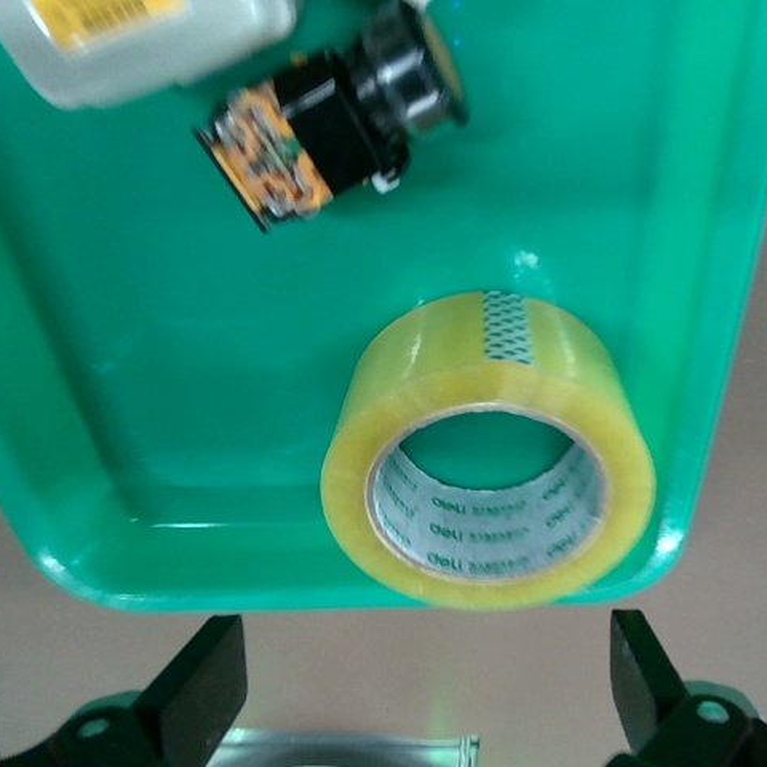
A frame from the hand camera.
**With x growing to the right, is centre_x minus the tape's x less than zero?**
Yes

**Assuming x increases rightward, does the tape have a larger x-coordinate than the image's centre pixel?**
Yes

